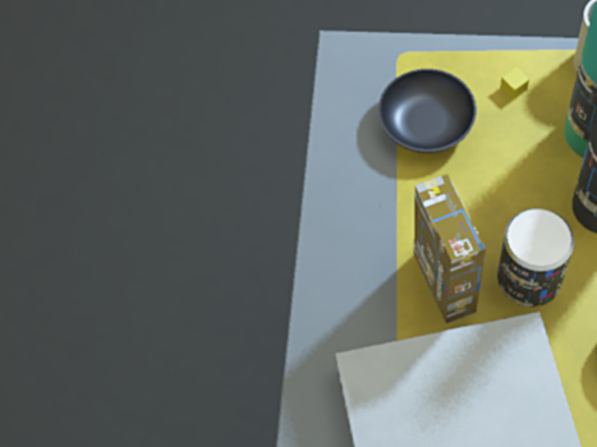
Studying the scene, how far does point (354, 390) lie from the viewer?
1.17 m

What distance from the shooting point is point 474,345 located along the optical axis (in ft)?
3.86

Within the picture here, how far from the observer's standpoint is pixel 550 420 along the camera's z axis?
1.13 metres

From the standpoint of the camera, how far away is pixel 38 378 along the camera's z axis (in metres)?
2.16

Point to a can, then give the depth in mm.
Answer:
[534, 257], 1156 mm

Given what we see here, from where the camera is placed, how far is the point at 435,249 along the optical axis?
115.4 cm

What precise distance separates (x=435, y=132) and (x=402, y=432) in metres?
0.40

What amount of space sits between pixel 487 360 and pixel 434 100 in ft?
1.21

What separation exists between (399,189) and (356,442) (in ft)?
1.09

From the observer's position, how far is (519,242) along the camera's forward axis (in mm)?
1165

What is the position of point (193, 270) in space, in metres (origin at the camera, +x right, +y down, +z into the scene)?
(-0.212, 0.094, 2.238)

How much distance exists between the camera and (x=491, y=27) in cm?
244.4

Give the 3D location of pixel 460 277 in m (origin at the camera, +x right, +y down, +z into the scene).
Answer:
(0.169, 0.057, 1.142)

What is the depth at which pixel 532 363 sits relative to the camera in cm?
116.2
